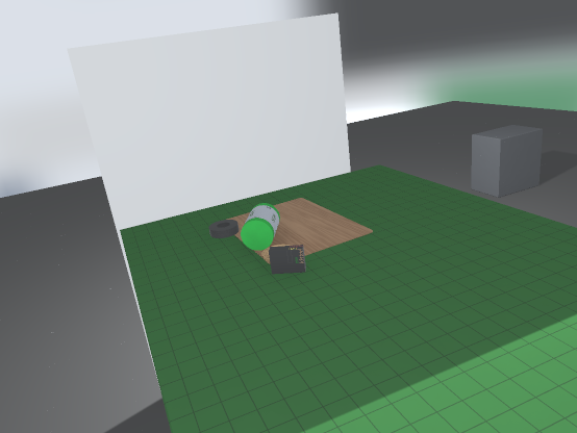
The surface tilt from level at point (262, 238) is 90 degrees.
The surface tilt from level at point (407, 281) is 0 degrees.
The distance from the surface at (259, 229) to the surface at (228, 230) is 0.13 m.
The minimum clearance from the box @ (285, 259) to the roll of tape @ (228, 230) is 0.21 m.
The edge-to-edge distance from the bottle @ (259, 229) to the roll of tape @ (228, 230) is 0.04 m.
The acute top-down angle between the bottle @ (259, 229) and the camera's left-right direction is 83 degrees.
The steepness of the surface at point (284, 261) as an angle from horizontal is 90 degrees.
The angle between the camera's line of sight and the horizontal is 21 degrees.
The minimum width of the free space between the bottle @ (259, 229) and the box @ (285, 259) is 0.09 m.
